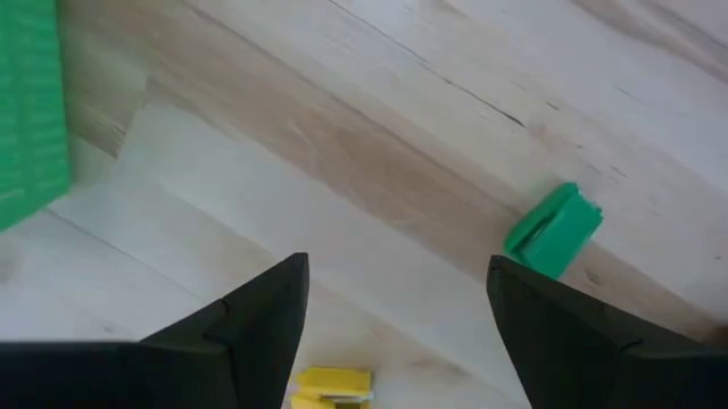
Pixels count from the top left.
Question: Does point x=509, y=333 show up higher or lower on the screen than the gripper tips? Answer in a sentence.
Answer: In the camera image, point x=509, y=333 appears lower than the gripper tips.

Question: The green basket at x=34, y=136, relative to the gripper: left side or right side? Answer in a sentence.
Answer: To center on the green basket at x=34, y=136, the arm must translate left.

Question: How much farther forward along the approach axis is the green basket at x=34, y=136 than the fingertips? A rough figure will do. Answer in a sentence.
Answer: To be level with the green basket at x=34, y=136, the gripper must still advance 5 centimeters.

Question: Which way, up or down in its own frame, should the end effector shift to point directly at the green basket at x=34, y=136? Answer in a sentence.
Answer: For pointing at the green basket at x=34, y=136, the required vertical shift in the end effector's frame is up.

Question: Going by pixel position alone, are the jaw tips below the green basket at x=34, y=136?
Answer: Yes.

